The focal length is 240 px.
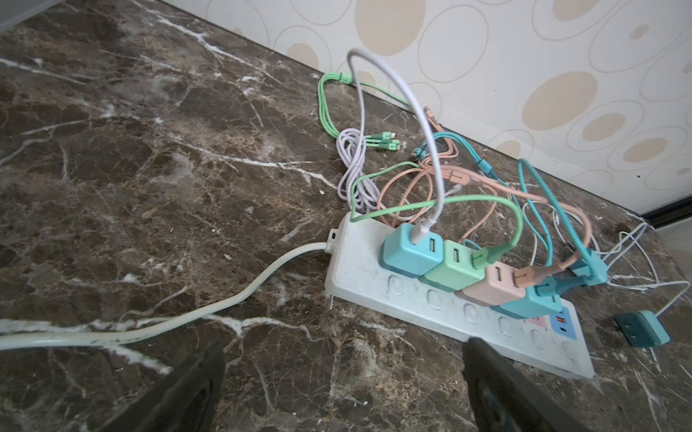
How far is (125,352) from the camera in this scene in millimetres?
167

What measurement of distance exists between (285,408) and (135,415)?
15.0cm

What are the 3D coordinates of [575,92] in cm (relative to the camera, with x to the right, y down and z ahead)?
(39.9, -19.9, 41.4)

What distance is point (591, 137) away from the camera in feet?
1.541

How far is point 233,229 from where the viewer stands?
23.1 cm

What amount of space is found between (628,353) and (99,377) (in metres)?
0.580

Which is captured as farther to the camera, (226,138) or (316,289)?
(226,138)

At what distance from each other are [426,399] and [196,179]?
0.962ft

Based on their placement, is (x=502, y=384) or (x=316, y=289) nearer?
(x=502, y=384)

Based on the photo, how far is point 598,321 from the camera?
0.340m

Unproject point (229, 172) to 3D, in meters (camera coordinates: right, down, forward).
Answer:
(-0.122, -0.044, 0.258)

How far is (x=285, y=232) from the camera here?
248mm

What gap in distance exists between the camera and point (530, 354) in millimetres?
240

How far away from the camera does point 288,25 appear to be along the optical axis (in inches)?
15.44

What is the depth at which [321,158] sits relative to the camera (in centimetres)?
31.2

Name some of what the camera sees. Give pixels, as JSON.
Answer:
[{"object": "teal plug", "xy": [642, 329]}]

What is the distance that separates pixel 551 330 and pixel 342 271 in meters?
0.245

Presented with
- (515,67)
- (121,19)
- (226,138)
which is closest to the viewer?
(226,138)
